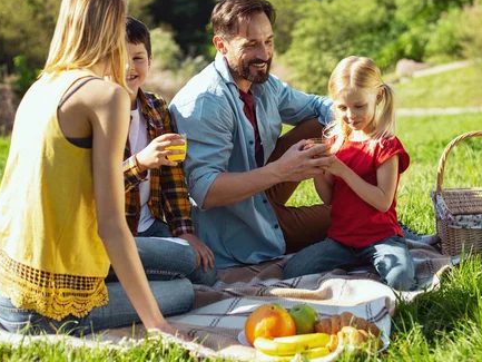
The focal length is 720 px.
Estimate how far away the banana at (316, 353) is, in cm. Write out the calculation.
Endpoints: (303, 354), (330, 350)
Physical size ≈ 10.6 cm
Apparent size = √((330 − 303)² + (354 − 350)²) = 27 px
Depth = focal length × physical size ÷ apparent size = 720 × 10.6 ÷ 27 = 282.7 cm
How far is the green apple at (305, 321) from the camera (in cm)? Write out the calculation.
Endpoints: (289, 314), (318, 314)
Physical size ≈ 11.6 cm
Apparent size = 318 − 289 = 29 px
Depth = focal length × physical size ÷ apparent size = 720 × 11.6 ÷ 29 = 288.0 cm
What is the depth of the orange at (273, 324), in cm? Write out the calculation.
Endpoints: (244, 333), (294, 321)
Physical size ≈ 20.1 cm
Apparent size = √((294 − 244)² + (333 − 321)²) = 51 px
Depth = focal length × physical size ÷ apparent size = 720 × 20.1 ÷ 51 = 283.8 cm
